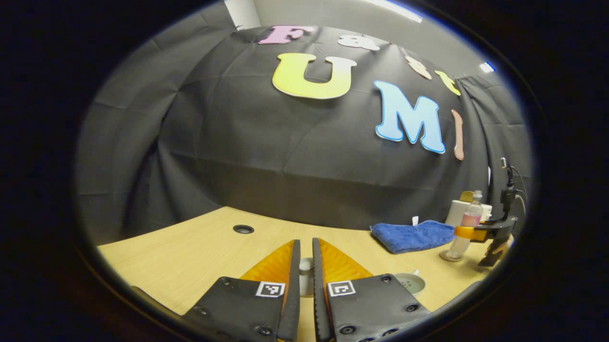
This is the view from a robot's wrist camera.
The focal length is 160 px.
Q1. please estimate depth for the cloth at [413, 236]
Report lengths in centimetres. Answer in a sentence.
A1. The cloth at [413, 236] lies at roughly 36 cm from the camera.

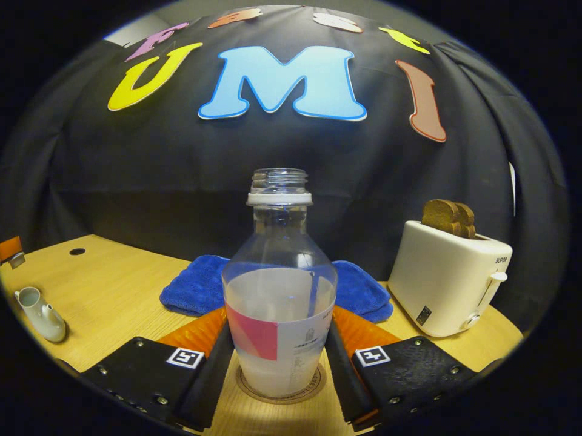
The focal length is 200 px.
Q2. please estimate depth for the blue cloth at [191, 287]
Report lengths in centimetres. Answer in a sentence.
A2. The blue cloth at [191, 287] lies at roughly 25 cm from the camera.

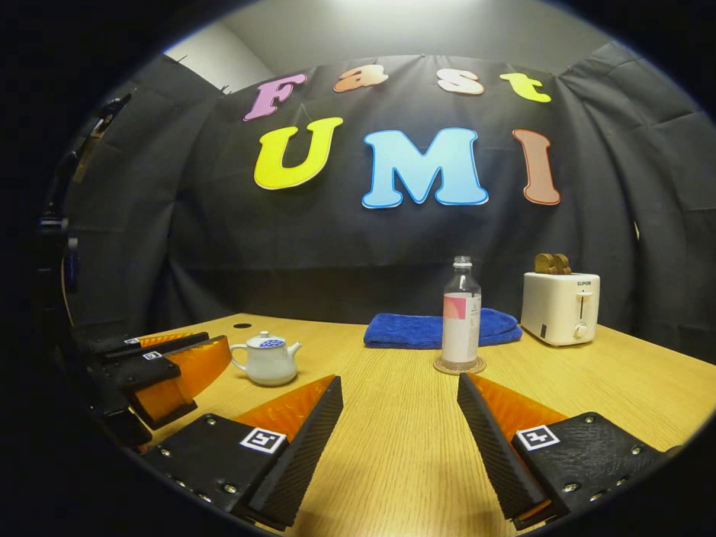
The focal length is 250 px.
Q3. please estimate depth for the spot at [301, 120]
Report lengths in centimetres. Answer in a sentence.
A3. The spot at [301, 120] lies at roughly 74 cm from the camera.

